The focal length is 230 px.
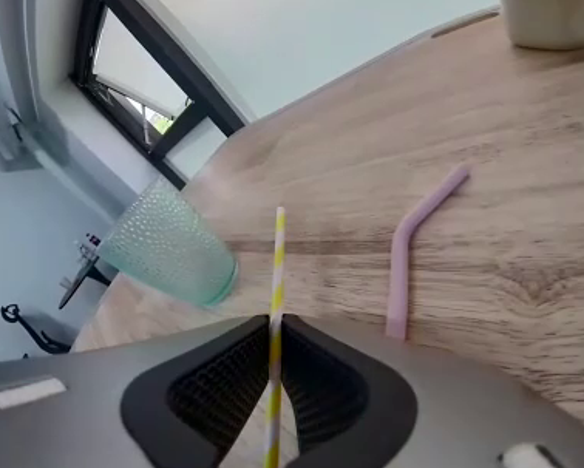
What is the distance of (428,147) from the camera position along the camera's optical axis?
0.15m

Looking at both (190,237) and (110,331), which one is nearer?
(190,237)

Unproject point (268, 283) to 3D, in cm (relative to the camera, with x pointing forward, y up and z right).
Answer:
(17.0, -3.6, -1.7)

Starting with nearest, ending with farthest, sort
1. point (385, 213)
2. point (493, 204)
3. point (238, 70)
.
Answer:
point (493, 204) → point (385, 213) → point (238, 70)

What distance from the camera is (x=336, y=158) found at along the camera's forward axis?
0.22 meters

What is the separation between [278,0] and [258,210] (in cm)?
79.0

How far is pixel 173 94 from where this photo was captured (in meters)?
1.23

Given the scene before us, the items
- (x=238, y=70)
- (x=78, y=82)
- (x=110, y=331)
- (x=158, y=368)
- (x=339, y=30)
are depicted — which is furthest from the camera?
(x=78, y=82)

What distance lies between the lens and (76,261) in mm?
1822

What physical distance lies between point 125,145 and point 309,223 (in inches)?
71.72

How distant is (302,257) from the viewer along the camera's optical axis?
165mm

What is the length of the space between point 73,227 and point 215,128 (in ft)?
6.40

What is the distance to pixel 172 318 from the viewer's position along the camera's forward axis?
219mm

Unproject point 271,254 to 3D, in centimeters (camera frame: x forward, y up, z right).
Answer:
(18.8, -1.6, -1.7)

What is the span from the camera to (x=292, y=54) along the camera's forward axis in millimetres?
704

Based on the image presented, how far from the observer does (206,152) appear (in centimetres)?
133.1

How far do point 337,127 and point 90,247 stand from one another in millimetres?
2125

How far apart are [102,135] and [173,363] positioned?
190.1 cm

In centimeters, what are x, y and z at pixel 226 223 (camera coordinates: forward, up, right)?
(28.3, 1.3, -8.1)

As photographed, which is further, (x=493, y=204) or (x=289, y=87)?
(x=289, y=87)

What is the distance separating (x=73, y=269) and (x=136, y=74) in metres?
1.95

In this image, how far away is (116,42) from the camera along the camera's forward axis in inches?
33.49
